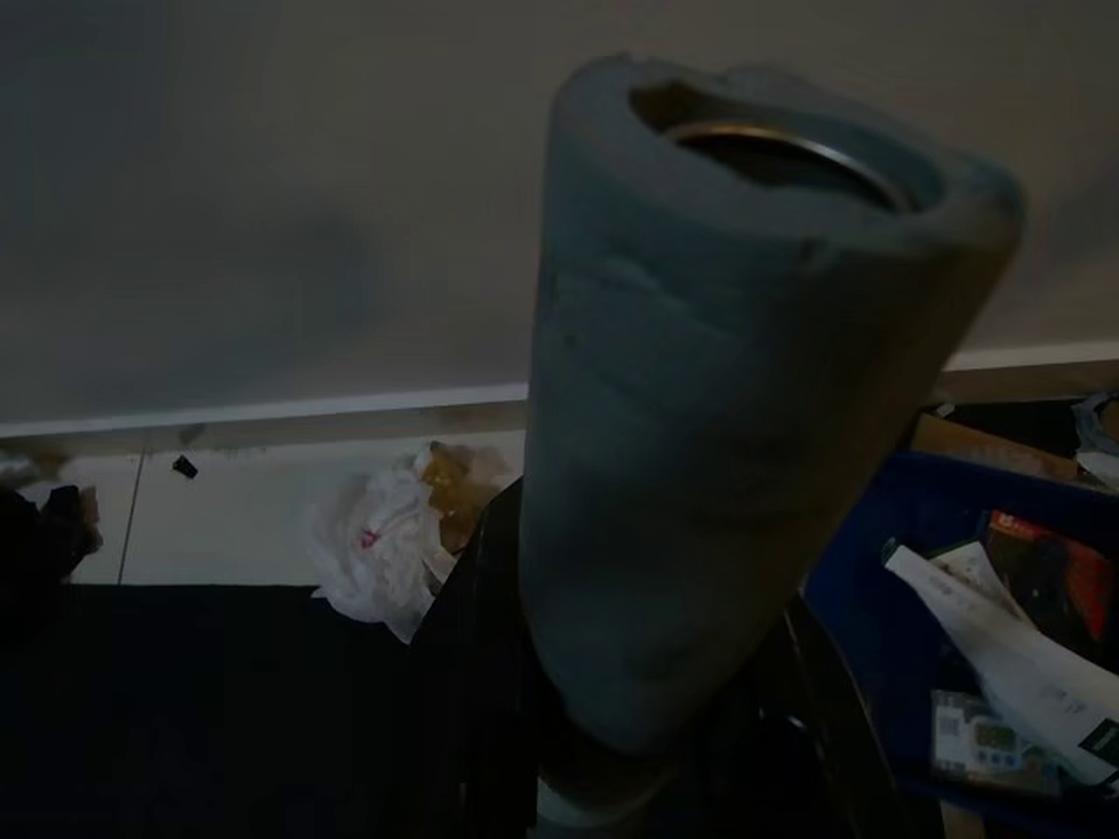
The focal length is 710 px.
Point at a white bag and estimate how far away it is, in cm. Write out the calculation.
Pixel: (382, 563)
Endpoints: (321, 577), (439, 541)
Span in pixels = sqrt((439 - 321)**2 + (577 - 541)**2) = 123 px
True span ~ 10.6 cm
Distance = focal length * true span / span in pixels = 710 * 10.6 / 123 = 61.2 cm
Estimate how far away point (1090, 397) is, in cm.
56.0
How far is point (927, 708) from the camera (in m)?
0.52
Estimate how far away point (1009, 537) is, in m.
0.53
